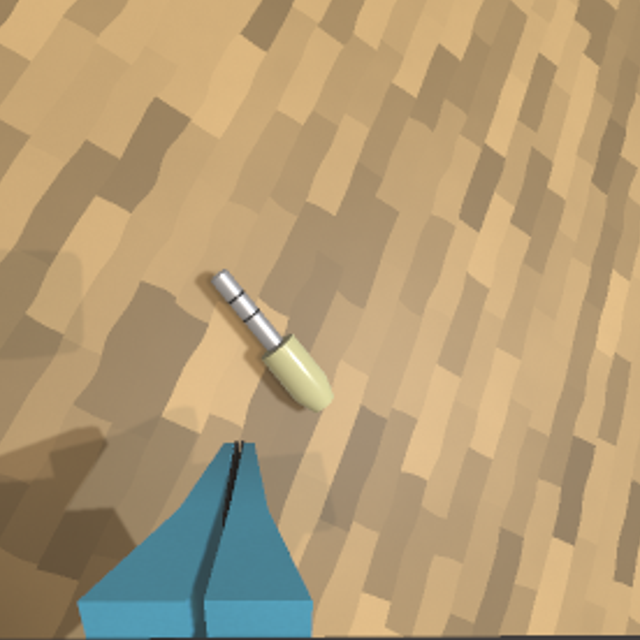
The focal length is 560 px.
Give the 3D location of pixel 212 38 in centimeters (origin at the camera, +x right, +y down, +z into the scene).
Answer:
(-3.8, -9.9, 18.9)

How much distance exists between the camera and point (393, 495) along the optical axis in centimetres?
19.9

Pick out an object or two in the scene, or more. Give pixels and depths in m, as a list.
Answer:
- plug (281, 351): 0.174 m

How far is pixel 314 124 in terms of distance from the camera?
0.664ft

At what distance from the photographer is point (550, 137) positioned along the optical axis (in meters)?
0.252

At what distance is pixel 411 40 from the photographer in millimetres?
226

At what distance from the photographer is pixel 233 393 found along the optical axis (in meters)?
0.180

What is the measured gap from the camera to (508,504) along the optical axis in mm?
219

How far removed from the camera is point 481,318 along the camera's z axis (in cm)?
22.4

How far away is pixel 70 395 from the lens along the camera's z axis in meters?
0.160
